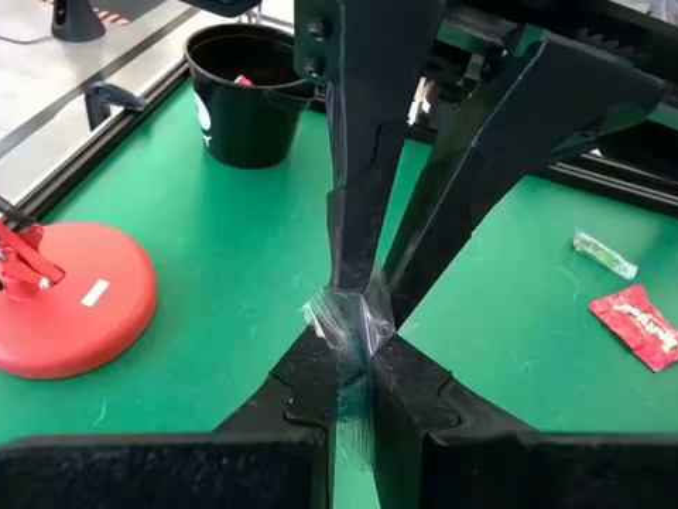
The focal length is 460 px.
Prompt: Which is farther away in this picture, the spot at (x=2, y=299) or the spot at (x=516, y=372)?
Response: the spot at (x=516, y=372)

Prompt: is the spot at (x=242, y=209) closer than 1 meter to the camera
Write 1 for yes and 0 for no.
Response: 1

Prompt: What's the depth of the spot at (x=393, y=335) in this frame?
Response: roughly 0.095 meters

